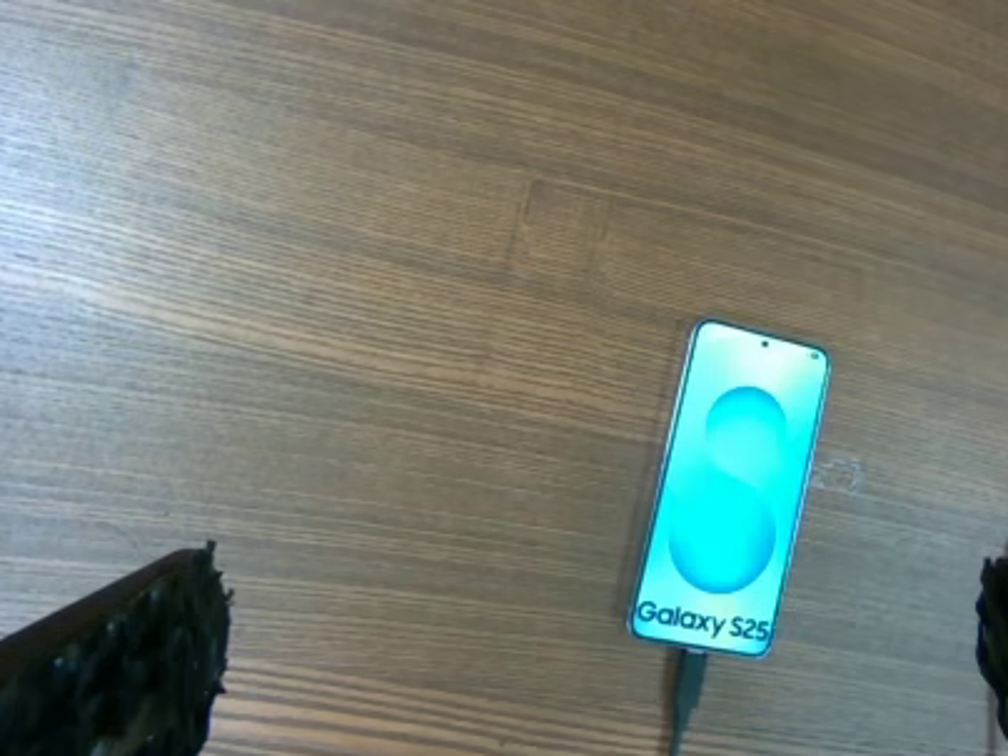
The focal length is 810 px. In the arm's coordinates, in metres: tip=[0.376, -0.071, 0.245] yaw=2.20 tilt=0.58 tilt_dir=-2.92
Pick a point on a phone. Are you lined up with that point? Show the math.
Phone: at (752, 387)
Going straight down, the gripper lands at: (460, 433)
Error right in the picture ≈ 0.131 m
Error up in the picture ≈ 0.021 m
Picture right, in the arm's axes = (cos(yaw), sin(yaw)) = (cos(2.20), sin(2.20)) = (-0.589, 0.808)
Picture up, in the arm's axes = (-sin(yaw), cos(yaw)) = (-0.808, -0.589)
Move = error right · picture right + error up · picture up = 0.131 · (-0.589, 0.808) + 0.021 · (-0.808, -0.589) = (-0.094, 0.093) m
Goal = tip + move = (0.376, -0.071) + (-0.094, 0.093) = (0.282, 0.022) m
Distance to move = √((-0.094)² + 0.093²) = 0.132 m
Lined up (within 0.02 m)? 0.132 ≥ 0.02, so no
